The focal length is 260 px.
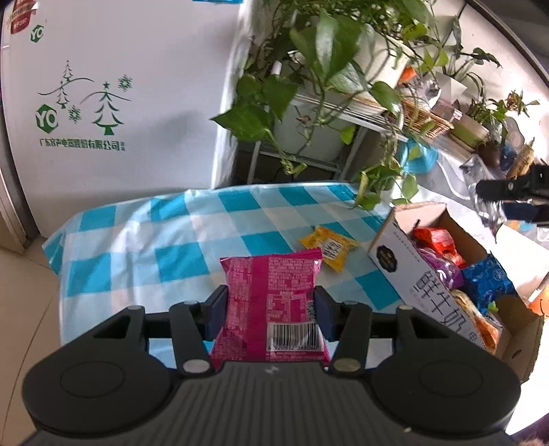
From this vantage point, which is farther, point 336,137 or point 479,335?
point 336,137

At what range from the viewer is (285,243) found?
0.35 metres

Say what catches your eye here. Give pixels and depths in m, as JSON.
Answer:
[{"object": "cardboard box", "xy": [401, 254], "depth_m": 0.297}, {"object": "blue checked tablecloth", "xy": [144, 240], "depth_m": 0.293}, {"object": "pink snack packet", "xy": [270, 298], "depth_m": 0.147}, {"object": "yellow packet", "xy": [329, 245], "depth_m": 0.336}]

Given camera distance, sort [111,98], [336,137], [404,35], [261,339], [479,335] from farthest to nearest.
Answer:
[336,137], [404,35], [111,98], [479,335], [261,339]

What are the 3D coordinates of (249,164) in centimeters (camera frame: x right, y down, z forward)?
(-5.9, -17.4, 66.0)

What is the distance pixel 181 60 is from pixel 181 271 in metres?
0.27

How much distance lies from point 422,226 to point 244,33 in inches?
16.15

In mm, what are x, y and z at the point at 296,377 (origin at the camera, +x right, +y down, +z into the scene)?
(6, 37, 56)

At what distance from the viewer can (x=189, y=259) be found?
28.8 centimetres

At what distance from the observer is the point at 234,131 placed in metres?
0.29

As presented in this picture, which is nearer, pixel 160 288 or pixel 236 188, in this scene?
pixel 160 288

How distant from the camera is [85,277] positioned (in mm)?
227

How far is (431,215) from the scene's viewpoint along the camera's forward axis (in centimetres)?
37.9

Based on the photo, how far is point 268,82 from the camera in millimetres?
331

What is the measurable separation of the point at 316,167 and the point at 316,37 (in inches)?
19.54

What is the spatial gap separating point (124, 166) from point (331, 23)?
0.37 meters

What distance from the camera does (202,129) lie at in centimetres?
33.5

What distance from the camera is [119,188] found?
400 mm
